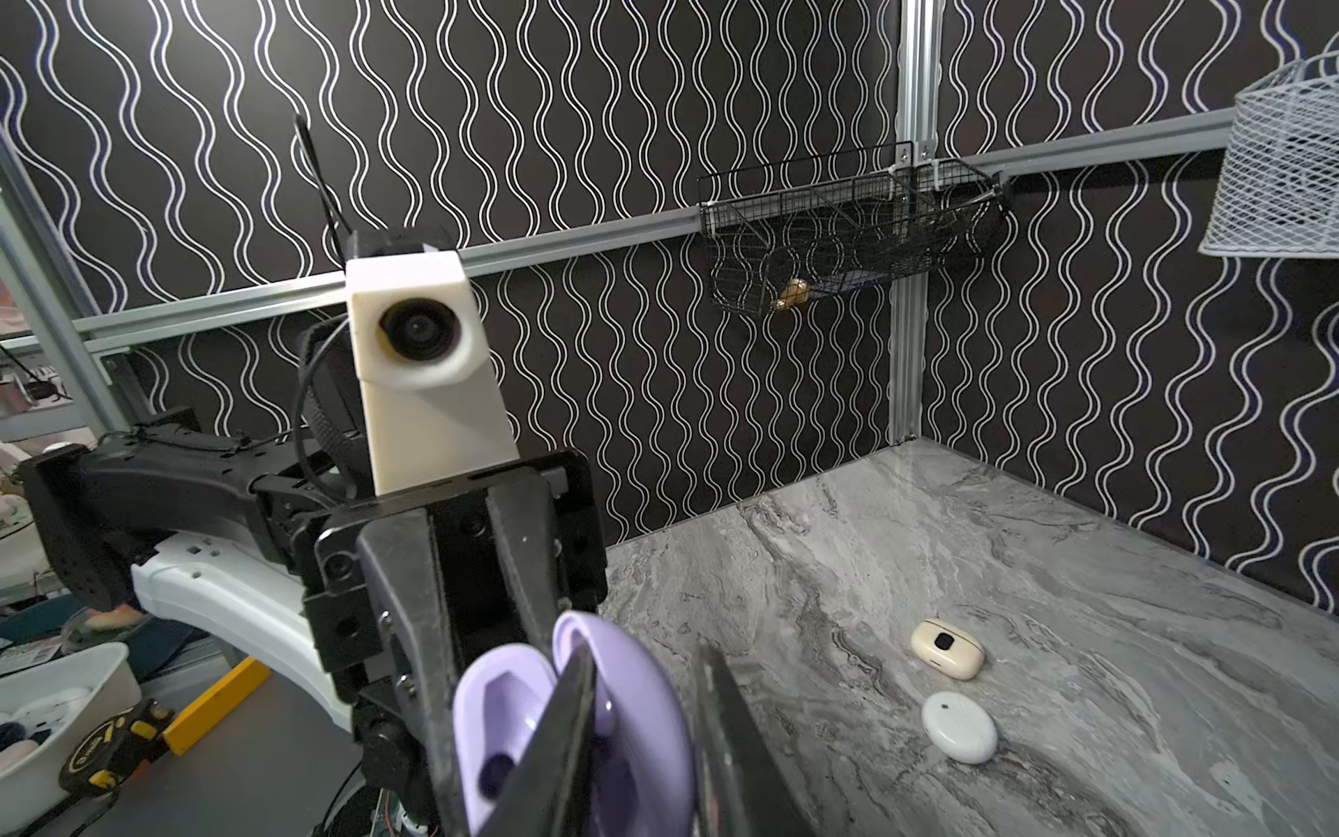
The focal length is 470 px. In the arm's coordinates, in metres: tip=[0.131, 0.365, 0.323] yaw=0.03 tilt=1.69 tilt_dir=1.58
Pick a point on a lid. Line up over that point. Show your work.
Lid: at (630, 696)
Spot straight below the gripper: (640, 673)
Offset right in the picture ≈ -0.001 m
Offset up in the picture ≈ -0.009 m
Picture right, in the arm's axes = (cos(yaw), sin(yaw)) = (cos(0.03), sin(0.03)) = (1.000, 0.030)
Picture up, in the arm's axes = (-sin(yaw), cos(yaw)) = (-0.030, 1.000)
Move = offset right × picture right + offset up × picture up = -0.001 × (1.000, 0.030) + (-0.009) × (-0.030, 1.000) = (-0.001, -0.009) m
New position = tip + move = (0.131, 0.365) + (-0.001, -0.009) = (0.130, 0.356) m
Distance to move = √((-0.001)² + (-0.009)²) = 0.009 m
Lined up before the move (within 0.02 m)? 0.009 < 0.02, so yes
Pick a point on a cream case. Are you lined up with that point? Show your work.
Cream case: at (947, 649)
Spot straight below the gripper: (640, 673)
Offset right in the picture ≈ 0.236 m
Offset up in the picture ≈ 0.249 m
Picture right, in the arm's axes = (cos(yaw), sin(yaw)) = (cos(0.03), sin(0.03)) = (1.000, 0.030)
Picture up, in the arm's axes = (-sin(yaw), cos(yaw)) = (-0.030, 1.000)
Move = offset right × picture right + offset up × picture up = 0.236 × (1.000, 0.030) + 0.249 × (-0.030, 1.000) = (0.229, 0.256) m
New position = tip + move = (0.131, 0.365) + (0.229, 0.256) = (0.360, 0.621) m
Distance to move = √(0.229² + 0.256²) = 0.343 m
Lined up (within 0.02 m)? 0.343 ≥ 0.02, so no
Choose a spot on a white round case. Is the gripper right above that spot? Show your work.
White round case: at (959, 726)
Spot straight below the gripper: (640, 673)
Offset right in the picture ≈ 0.207 m
Offset up in the picture ≈ 0.186 m (as if seen from straight overhead; perspective puts the point's pixel below the landing spot)
Picture right, in the arm's axes = (cos(yaw), sin(yaw)) = (cos(0.03), sin(0.03)) = (1.000, 0.030)
Picture up, in the arm's axes = (-sin(yaw), cos(yaw)) = (-0.030, 1.000)
Move = offset right × picture right + offset up × picture up = 0.207 × (1.000, 0.030) + 0.186 × (-0.030, 1.000) = (0.201, 0.192) m
New position = tip + move = (0.131, 0.365) + (0.201, 0.192) = (0.332, 0.557) m
Distance to move = √(0.201² + 0.192²) = 0.278 m
Lined up (within 0.02 m)? 0.278 ≥ 0.02, so no
